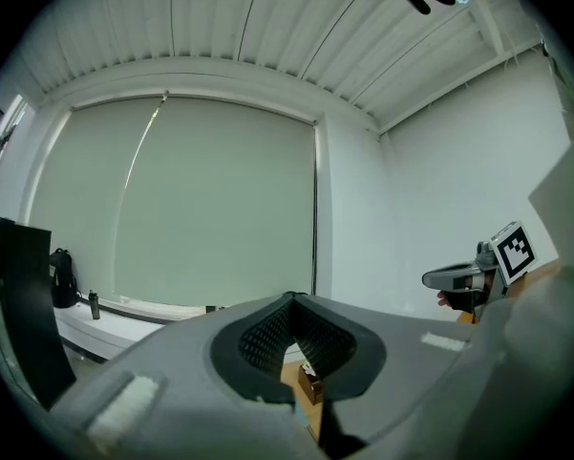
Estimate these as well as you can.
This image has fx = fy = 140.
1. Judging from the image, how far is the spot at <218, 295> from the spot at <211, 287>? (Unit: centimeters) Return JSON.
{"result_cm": 7.8}
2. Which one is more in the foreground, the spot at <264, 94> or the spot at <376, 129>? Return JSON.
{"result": "spot at <264, 94>"}
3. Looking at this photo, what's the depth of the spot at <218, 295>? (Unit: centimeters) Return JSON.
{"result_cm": 100.0}
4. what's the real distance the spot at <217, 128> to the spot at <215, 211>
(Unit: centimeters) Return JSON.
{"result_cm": 80.1}
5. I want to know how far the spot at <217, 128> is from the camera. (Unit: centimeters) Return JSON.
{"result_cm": 109.4}
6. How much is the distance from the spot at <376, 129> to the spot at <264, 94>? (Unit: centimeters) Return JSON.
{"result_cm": 155.5}
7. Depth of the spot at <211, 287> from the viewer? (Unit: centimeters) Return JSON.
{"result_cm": 98.8}
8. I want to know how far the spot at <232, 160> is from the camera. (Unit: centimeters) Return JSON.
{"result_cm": 113.1}
